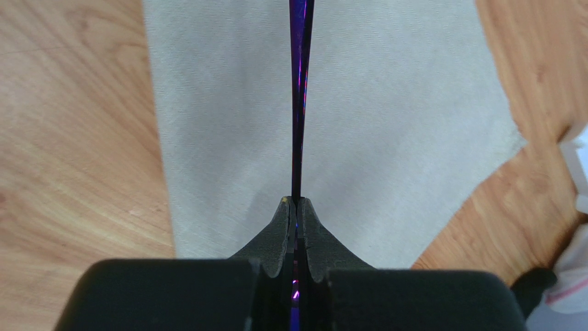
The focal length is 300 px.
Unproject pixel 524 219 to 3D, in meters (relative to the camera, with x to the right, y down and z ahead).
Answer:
(0.303, 0.068, 0.395)

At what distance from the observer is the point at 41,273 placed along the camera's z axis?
161 mm

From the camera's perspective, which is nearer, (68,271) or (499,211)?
(68,271)

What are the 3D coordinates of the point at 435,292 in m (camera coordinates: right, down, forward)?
(0.014, 0.013, 0.031)

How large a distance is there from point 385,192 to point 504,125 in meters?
0.159

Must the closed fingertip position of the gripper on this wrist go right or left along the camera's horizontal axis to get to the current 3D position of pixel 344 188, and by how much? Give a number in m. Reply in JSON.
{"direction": "right", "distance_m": 0.037}

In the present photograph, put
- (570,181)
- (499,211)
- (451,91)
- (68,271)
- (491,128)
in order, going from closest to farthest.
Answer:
(68,271) < (451,91) < (491,128) < (499,211) < (570,181)

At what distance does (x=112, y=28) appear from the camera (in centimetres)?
14.1

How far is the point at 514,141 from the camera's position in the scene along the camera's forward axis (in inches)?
12.76

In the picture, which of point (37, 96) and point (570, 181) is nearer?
point (37, 96)

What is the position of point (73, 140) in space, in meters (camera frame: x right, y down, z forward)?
(-0.113, -0.014, 0.149)

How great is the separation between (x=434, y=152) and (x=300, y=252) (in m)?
0.227

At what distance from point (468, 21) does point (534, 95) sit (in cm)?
14.3

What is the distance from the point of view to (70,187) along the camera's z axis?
15.5 centimetres

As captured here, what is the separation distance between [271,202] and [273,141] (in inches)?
1.72

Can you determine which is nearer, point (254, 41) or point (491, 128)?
point (254, 41)

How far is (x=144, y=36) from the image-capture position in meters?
0.148

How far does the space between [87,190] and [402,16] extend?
0.228 metres

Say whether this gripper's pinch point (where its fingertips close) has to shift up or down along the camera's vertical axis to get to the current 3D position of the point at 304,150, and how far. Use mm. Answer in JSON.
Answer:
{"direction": "up", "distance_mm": 32}

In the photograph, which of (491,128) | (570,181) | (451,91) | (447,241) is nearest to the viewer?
(451,91)

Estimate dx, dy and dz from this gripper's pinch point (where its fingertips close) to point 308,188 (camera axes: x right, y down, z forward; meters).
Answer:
(0.008, -0.004, 0.072)

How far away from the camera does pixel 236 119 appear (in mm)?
182

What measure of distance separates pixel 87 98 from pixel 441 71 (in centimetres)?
24.6

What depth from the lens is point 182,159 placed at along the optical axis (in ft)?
0.575

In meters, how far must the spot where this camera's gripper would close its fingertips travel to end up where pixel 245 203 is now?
0.064

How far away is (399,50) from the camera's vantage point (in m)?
0.218

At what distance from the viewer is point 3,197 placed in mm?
144
